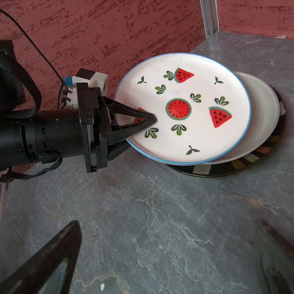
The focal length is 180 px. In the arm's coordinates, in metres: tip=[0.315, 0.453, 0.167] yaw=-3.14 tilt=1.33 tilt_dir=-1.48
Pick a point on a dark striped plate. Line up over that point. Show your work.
Dark striped plate: at (257, 159)
Spot straight below the gripper: (211, 287)
Gap right in the image ≈ 0.087 m
Gap up in the image ≈ 0.111 m
Image right, in the arm's axes = (cos(yaw), sin(yaw)) = (cos(-3.14), sin(-3.14)) = (-1.000, -0.002)
Image up, in the arm's axes = (-sin(yaw), cos(yaw)) = (0.002, -1.000)
Move = gap right × image right + gap up × image up = 0.087 × (-1.000, -0.002) + 0.111 × (0.002, -1.000) = (-0.087, -0.111) m
Target = tip + move = (0.315, 0.453) + (-0.087, -0.111) = (0.228, 0.342) m
Distance to move = √((-0.087)² + (-0.111)²) = 0.141 m
Lined up to begin with (within 0.02 m)? 0.141 ≥ 0.02, so no
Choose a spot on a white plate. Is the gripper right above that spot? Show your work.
White plate: at (263, 117)
Spot straight below the gripper: (211, 287)
Gap right in the image ≈ 0.118 m
Gap up in the image ≈ 0.170 m
Image right, in the arm's axes = (cos(yaw), sin(yaw)) = (cos(-3.14), sin(-3.14)) = (-1.000, -0.002)
Image up, in the arm's axes = (-sin(yaw), cos(yaw)) = (0.002, -1.000)
Move = gap right × image right + gap up × image up = 0.118 × (-1.000, -0.002) + 0.170 × (0.002, -1.000) = (-0.118, -0.170) m
Target = tip + move = (0.315, 0.453) + (-0.118, -0.170) = (0.197, 0.283) m
Distance to move = √((-0.118)² + (-0.170)²) = 0.207 m
Lined up (within 0.02 m)? 0.207 ≥ 0.02, so no
